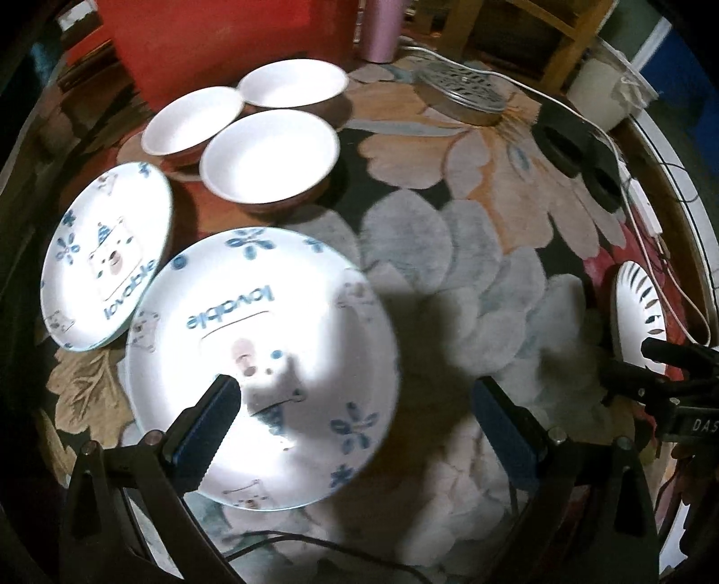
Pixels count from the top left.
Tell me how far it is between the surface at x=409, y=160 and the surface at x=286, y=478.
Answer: Approx. 0.298m.
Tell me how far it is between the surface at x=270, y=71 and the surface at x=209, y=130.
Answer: Approx. 0.098m.
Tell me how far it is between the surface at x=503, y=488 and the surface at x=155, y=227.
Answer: Approx. 0.383m.
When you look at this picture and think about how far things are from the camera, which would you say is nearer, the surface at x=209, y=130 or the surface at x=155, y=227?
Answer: The surface at x=155, y=227.
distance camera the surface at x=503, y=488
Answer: Approx. 0.177m.
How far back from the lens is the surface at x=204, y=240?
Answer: Approx. 0.166m.
